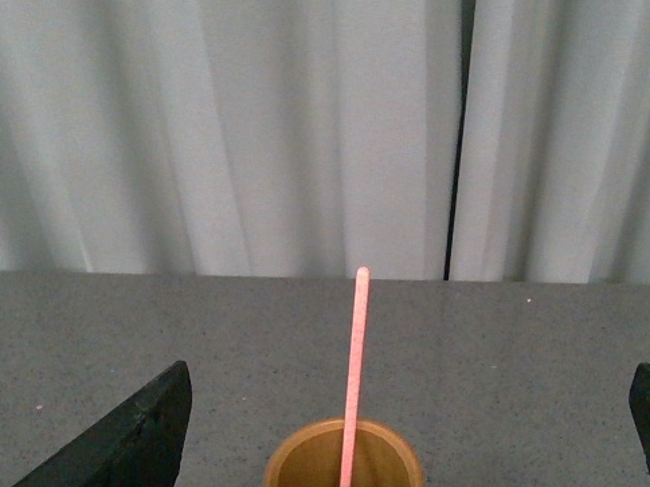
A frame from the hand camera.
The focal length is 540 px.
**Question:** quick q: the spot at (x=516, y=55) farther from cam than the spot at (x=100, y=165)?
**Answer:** Nope.

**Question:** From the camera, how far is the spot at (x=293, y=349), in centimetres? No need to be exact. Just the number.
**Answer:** 55

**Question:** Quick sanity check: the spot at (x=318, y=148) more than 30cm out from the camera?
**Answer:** Yep.

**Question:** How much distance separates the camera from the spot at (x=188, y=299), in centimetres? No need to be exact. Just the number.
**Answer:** 64

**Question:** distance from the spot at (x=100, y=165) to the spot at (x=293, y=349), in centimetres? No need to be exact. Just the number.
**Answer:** 31

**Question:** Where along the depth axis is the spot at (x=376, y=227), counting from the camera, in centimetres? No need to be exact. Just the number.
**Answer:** 63

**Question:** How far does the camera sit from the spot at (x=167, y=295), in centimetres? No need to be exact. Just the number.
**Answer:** 65

